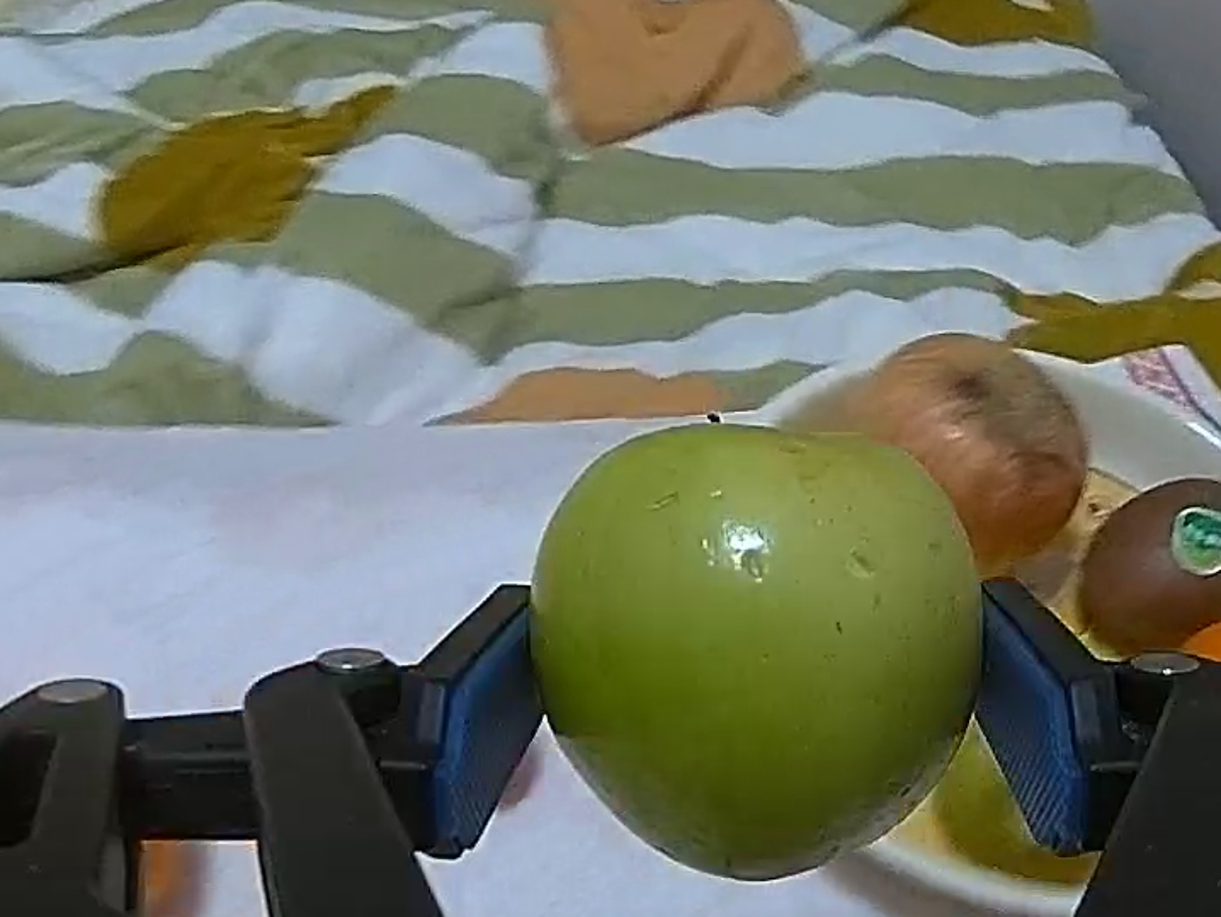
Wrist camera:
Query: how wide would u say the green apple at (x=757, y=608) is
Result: Approx. 1.8 inches
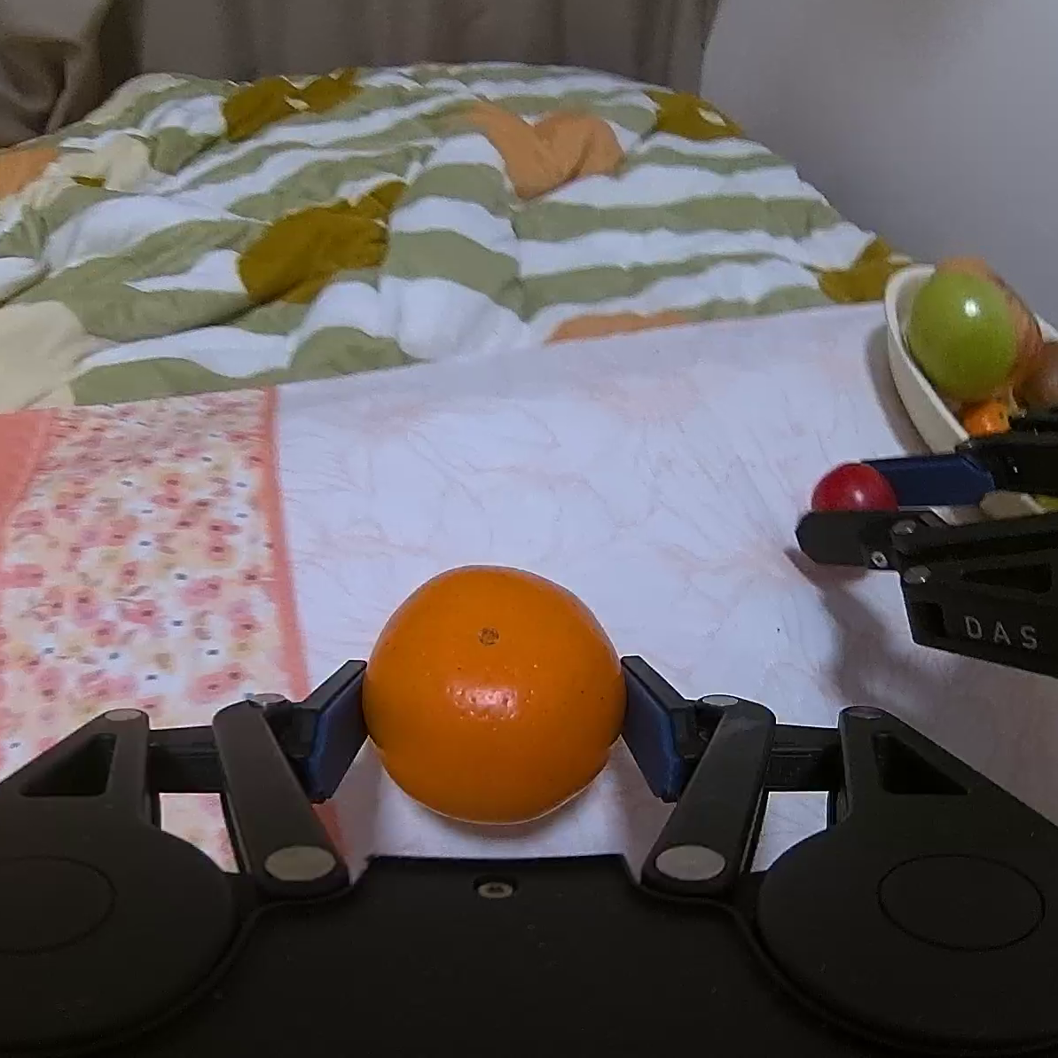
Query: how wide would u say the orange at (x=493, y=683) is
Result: Approx. 2.1 inches
